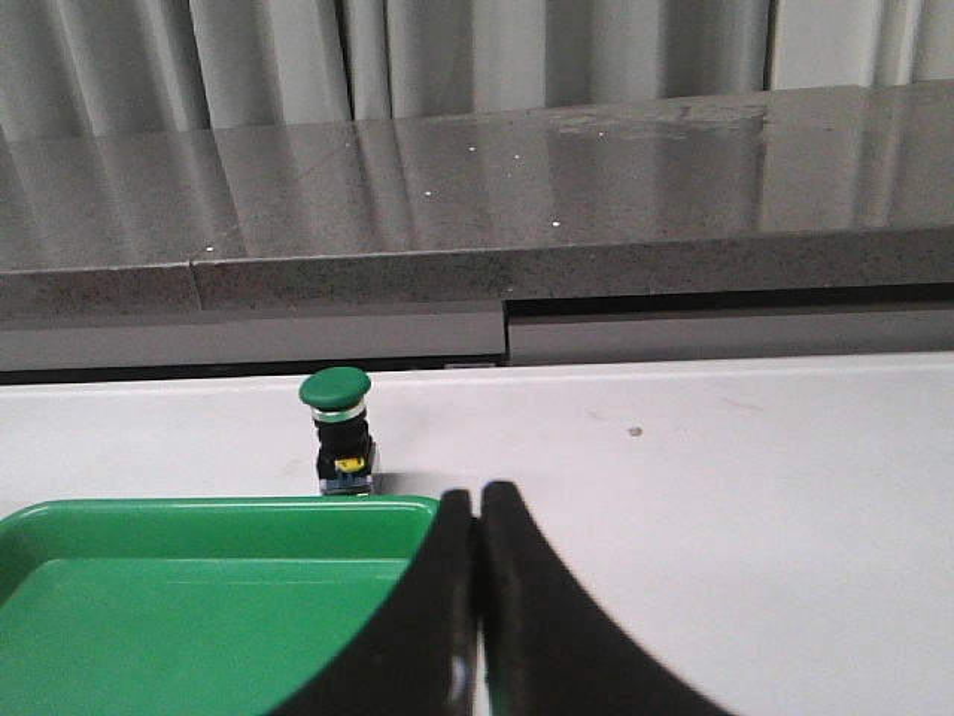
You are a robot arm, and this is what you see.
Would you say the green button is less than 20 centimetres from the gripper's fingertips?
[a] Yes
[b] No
b
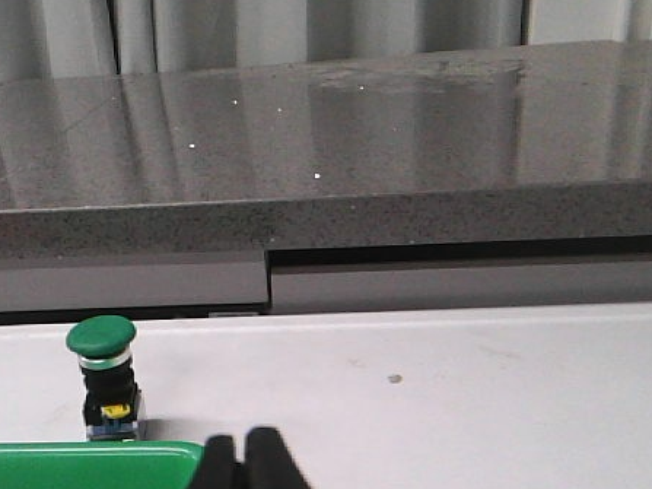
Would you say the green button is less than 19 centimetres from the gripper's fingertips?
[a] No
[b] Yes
a
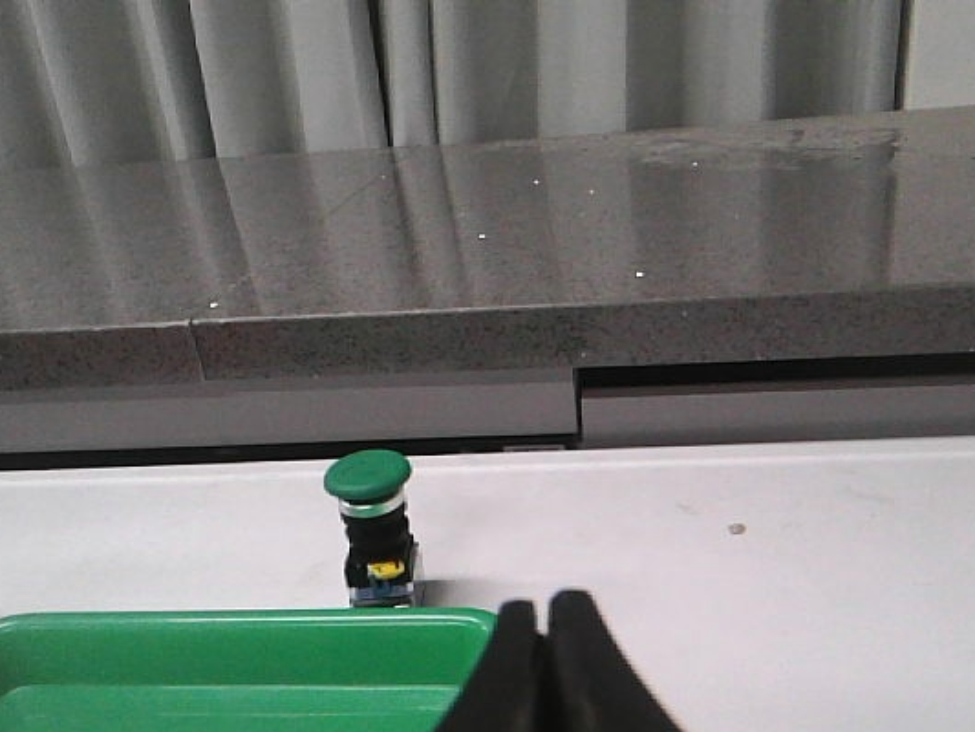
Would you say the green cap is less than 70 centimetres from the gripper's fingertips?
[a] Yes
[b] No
a
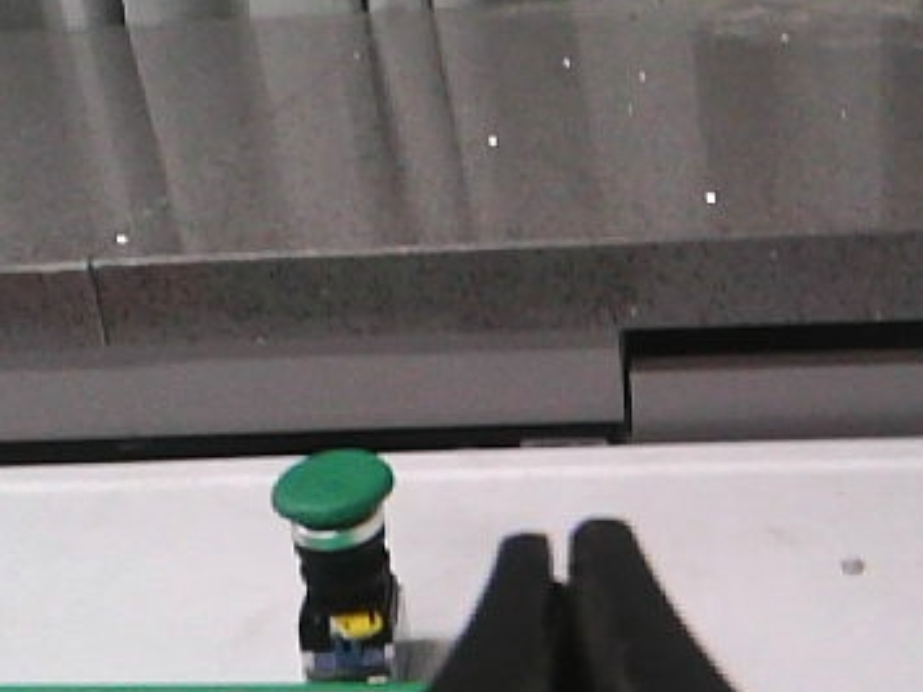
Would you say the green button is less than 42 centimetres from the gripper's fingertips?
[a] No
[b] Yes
b
